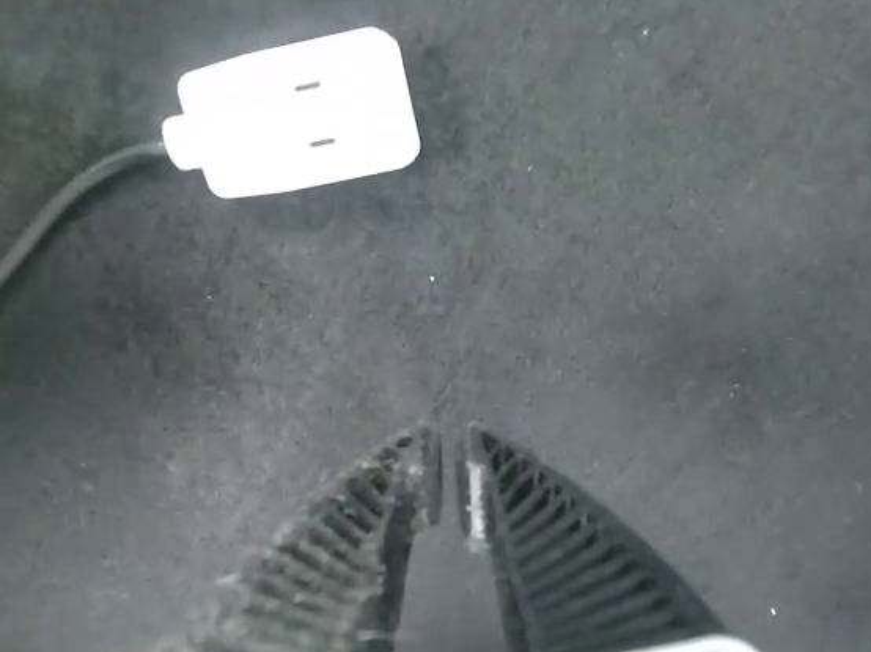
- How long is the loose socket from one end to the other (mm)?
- 56 mm
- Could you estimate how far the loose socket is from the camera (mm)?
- 160 mm
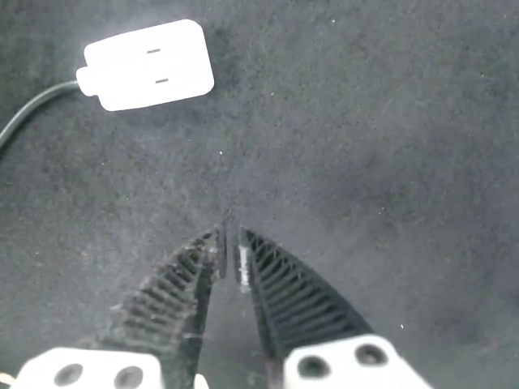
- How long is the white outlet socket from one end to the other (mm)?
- 58 mm
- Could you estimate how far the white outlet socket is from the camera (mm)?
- 155 mm
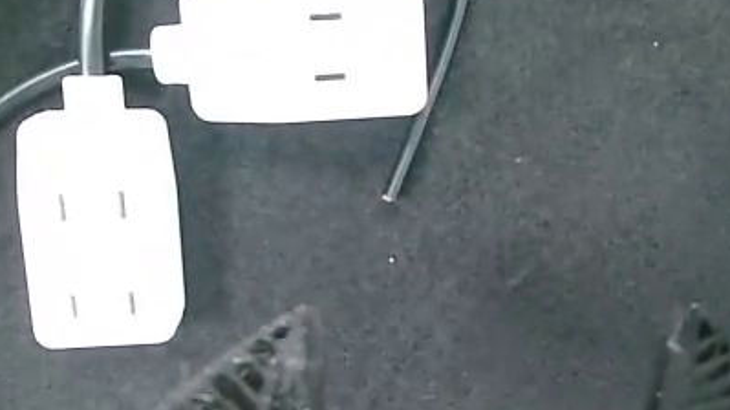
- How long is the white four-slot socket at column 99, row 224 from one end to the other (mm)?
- 56 mm
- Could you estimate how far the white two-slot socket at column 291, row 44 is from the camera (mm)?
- 168 mm
